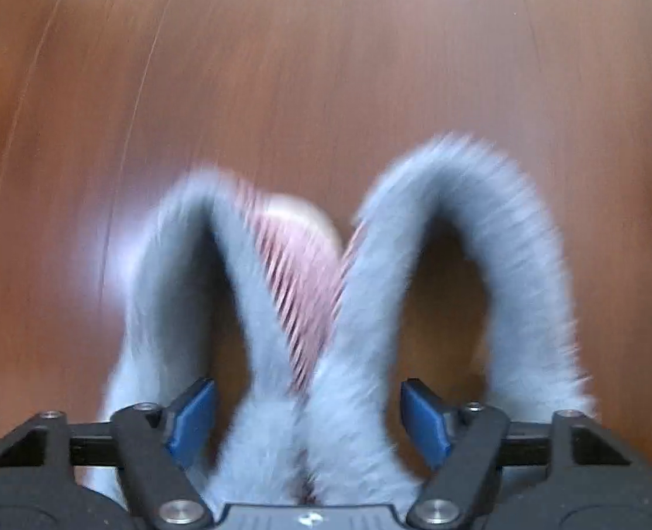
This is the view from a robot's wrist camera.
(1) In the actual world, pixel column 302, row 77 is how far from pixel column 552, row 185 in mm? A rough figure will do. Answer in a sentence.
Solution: The segment joining pixel column 302, row 77 and pixel column 552, row 185 has a length of 161 millimeters.
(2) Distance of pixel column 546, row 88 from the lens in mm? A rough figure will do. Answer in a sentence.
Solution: The range from the camera to pixel column 546, row 88 is 221 millimeters.
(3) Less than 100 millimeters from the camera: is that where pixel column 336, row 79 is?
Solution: no
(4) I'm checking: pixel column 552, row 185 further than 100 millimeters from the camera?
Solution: yes
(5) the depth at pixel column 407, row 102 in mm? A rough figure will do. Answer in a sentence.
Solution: From the lens, pixel column 407, row 102 is about 238 millimeters away.
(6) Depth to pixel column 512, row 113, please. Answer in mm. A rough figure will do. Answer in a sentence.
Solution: By my estimate, pixel column 512, row 113 is 224 millimeters from the camera.
